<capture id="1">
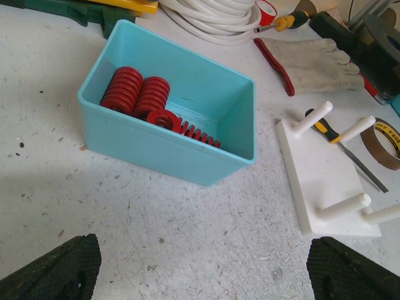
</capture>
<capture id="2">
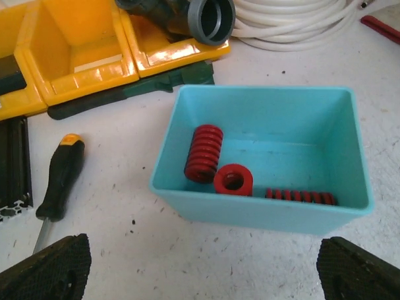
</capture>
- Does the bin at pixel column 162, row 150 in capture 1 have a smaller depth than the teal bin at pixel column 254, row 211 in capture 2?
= No
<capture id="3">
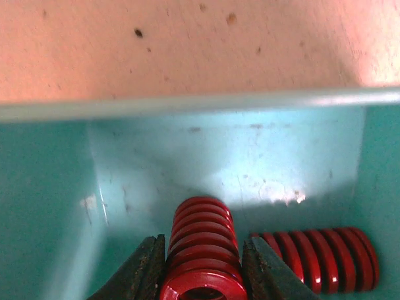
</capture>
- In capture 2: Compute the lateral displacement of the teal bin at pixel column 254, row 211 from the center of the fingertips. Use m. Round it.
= right 0.03
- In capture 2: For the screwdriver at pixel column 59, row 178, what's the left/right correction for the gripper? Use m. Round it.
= left 0.15
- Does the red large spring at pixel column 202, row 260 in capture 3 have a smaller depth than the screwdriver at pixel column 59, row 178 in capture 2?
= Yes
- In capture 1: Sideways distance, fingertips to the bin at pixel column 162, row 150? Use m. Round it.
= left 0.04
